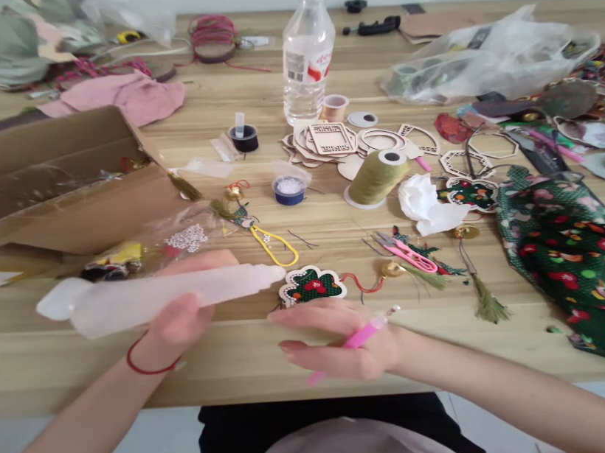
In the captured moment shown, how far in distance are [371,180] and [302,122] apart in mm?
199

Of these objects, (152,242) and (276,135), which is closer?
(152,242)

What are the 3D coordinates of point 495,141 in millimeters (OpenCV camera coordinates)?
(341, -200, 423)

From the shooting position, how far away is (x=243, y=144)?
0.385 meters

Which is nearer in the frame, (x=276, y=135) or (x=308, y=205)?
(x=308, y=205)

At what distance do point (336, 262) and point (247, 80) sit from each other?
1.808ft

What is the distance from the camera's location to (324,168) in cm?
37.9

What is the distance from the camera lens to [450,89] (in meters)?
0.449

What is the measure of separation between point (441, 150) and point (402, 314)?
14.03 inches

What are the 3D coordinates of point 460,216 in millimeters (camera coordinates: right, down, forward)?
(209, -19, 321)

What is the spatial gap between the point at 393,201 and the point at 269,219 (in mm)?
192

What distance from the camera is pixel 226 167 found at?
37.6 cm

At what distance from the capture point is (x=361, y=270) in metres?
0.313

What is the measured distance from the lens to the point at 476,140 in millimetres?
422

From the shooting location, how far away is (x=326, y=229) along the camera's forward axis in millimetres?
335

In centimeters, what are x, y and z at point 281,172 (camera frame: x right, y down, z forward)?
(-2.8, -9.4, 29.6)

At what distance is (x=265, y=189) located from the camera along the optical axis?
0.362 metres

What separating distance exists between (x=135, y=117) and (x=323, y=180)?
38.5 centimetres

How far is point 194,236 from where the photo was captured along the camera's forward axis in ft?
1.051

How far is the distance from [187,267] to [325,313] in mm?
108
